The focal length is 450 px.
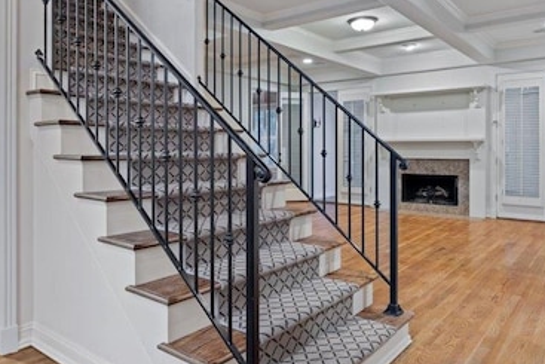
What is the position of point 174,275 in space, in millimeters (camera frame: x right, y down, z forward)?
(-469, 439, 2142)

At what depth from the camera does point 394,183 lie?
2652mm

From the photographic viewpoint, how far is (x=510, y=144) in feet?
23.8

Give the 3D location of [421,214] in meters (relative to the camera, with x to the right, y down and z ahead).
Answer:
(2.57, 0.54, 7.93)

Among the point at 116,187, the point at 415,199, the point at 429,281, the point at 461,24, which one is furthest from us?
the point at 415,199

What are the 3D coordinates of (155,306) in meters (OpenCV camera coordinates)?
(-0.50, 0.52, 1.90)

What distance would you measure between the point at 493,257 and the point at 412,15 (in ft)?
8.67

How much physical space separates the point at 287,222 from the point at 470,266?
8.02ft

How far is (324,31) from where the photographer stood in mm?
6339

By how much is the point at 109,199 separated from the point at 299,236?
52.4 inches

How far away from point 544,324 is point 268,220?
1.97 m

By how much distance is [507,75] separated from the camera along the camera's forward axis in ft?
23.4

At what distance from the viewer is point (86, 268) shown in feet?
7.34

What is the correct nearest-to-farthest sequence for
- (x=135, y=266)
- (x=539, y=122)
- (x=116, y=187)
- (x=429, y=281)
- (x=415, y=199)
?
(x=135, y=266), (x=116, y=187), (x=429, y=281), (x=539, y=122), (x=415, y=199)

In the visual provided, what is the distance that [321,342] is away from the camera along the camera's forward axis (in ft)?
7.63

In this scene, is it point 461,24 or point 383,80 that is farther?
point 383,80

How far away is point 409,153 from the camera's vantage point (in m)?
8.22

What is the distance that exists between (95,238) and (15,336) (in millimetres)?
954

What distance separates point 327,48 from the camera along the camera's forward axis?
22.3ft

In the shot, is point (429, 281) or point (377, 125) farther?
point (377, 125)

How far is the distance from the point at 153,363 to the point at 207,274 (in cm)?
45

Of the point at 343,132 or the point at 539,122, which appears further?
the point at 343,132

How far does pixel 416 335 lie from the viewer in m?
2.86
